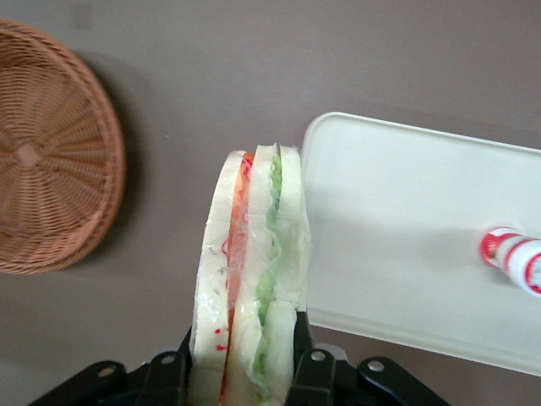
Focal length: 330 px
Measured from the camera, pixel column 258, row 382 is 12 centimetres away.
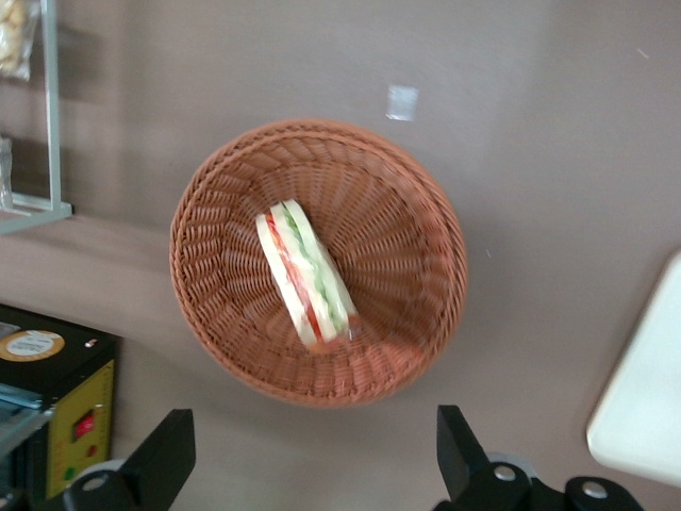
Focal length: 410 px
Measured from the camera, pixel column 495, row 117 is 40 centimetres away.
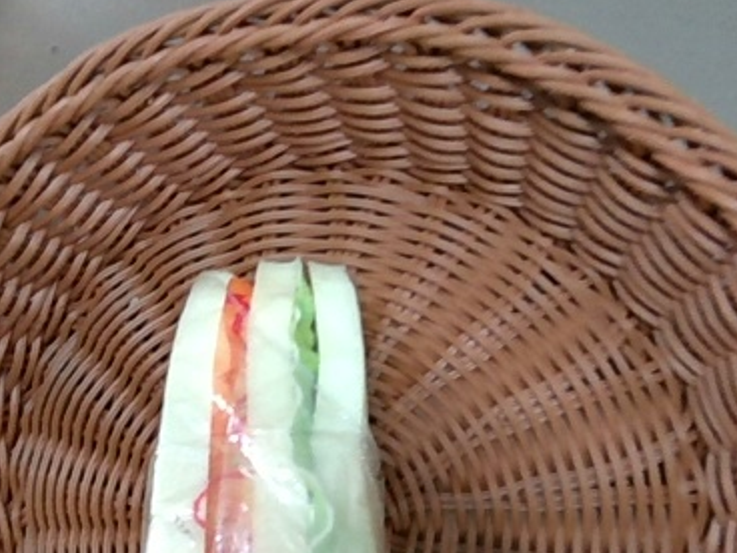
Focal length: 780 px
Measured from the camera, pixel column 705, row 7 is 25 centimetres away.
